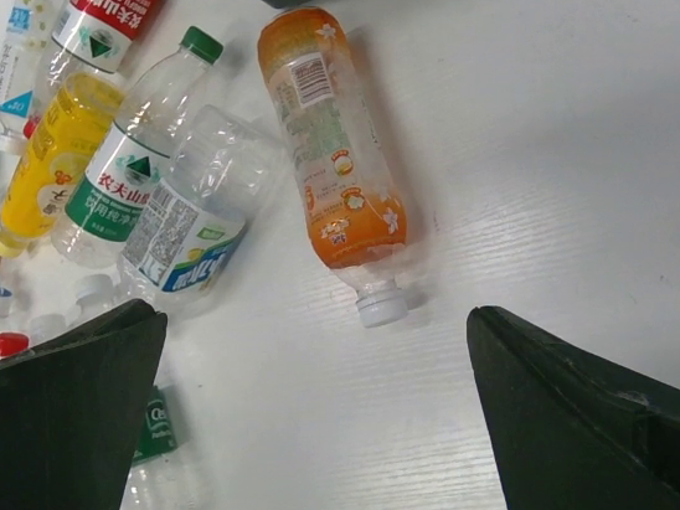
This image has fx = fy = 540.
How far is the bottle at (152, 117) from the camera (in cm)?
45.8
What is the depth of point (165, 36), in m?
0.51
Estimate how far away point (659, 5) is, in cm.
31.1
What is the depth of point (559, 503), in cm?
9.2
